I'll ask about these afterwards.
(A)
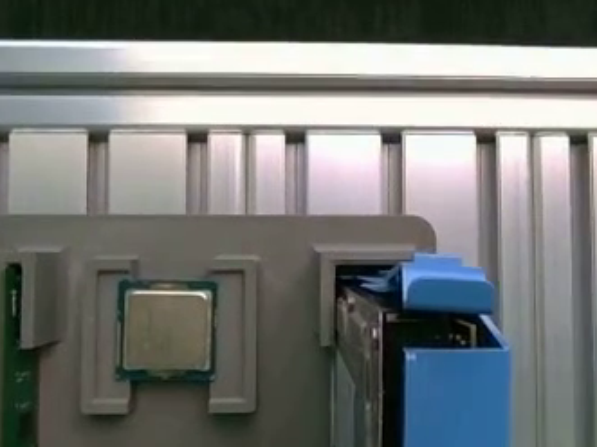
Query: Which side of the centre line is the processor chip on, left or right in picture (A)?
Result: Left
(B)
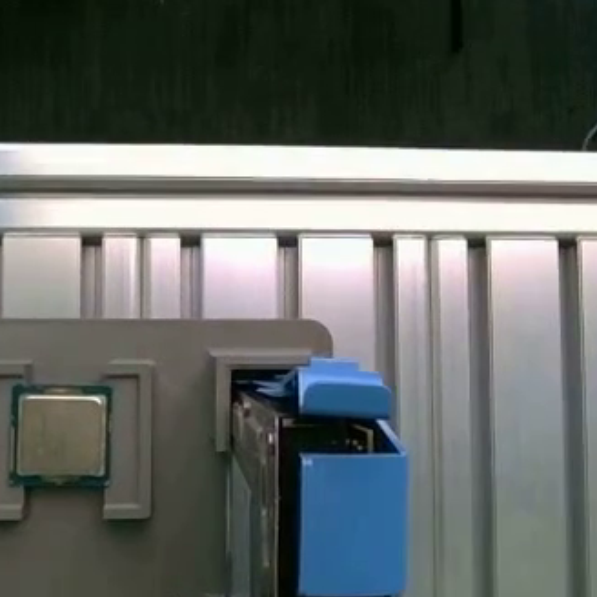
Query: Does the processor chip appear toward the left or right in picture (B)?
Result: Left
